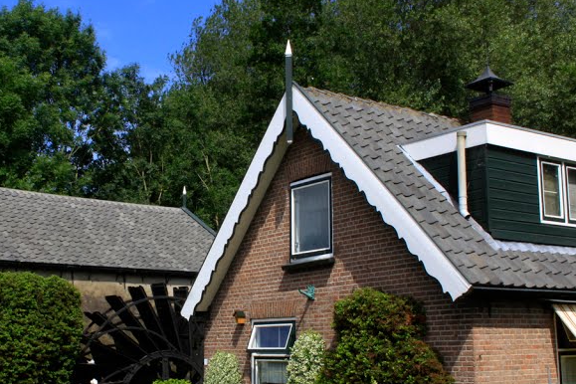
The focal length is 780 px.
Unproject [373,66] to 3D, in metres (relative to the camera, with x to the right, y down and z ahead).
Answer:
(4.11, -6.12, 39.08)

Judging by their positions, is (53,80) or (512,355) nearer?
(512,355)

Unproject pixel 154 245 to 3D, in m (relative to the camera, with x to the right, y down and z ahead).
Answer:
(-4.23, 1.69, 24.55)

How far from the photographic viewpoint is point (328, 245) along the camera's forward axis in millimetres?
12986

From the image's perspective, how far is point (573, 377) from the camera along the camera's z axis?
11.7 meters

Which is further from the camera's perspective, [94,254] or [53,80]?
[53,80]

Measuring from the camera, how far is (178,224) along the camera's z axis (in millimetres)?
26898

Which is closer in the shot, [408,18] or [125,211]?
[125,211]

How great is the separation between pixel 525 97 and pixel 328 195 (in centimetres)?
2079

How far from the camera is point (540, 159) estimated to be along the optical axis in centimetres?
1253

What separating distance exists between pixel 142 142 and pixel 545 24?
73.8ft

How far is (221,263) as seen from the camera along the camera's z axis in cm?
1507

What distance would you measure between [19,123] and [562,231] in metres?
32.2

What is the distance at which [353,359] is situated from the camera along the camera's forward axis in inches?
432

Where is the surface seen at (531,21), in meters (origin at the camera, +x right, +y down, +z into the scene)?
(11.78, -8.30, 40.05)

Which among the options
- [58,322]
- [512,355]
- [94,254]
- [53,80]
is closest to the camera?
[512,355]

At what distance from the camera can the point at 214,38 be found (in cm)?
5031

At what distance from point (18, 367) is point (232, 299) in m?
6.50

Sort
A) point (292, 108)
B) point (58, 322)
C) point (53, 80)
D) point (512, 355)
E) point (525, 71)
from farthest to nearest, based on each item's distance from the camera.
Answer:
1. point (53, 80)
2. point (525, 71)
3. point (58, 322)
4. point (292, 108)
5. point (512, 355)

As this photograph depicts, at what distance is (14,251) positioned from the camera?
20.2 metres

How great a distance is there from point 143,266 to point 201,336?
2862 millimetres

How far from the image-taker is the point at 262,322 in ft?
46.5

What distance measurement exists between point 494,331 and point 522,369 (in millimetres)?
731
